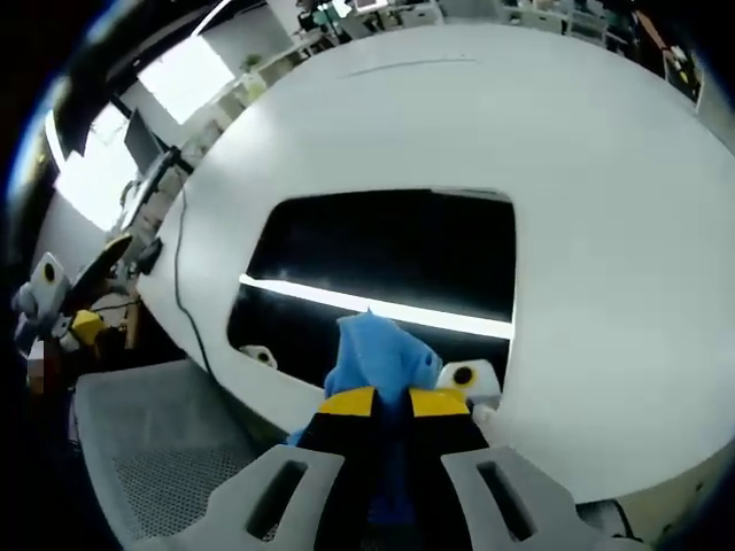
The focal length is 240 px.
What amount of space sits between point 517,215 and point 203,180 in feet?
1.951

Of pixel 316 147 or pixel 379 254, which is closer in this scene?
pixel 379 254

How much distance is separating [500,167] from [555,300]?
0.117 metres

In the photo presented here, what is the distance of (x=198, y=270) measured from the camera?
10.27 inches

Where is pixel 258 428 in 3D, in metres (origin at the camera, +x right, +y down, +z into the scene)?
(-0.097, 0.117, 0.149)

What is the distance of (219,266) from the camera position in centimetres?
24.0

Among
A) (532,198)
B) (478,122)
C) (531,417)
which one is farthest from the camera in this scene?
(478,122)

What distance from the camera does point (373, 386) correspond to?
0.331 feet

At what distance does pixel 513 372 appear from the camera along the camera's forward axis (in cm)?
11.4

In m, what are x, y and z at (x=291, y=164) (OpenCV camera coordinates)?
(-0.115, -0.149, 0.269)

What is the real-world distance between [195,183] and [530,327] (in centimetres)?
69.3

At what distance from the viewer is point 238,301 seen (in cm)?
20.1

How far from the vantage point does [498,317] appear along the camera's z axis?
12.6 cm

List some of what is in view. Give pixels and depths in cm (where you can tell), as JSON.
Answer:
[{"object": "mirror", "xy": [391, 258]}, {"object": "blue cleaning cloth", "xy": [379, 356], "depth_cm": 10.8}, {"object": "grey mesh chair seat", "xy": [149, 458]}]

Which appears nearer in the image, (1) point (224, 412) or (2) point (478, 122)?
(1) point (224, 412)

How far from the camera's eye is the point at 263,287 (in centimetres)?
19.5

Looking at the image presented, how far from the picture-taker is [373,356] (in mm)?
108

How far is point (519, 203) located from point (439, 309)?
0.327 feet
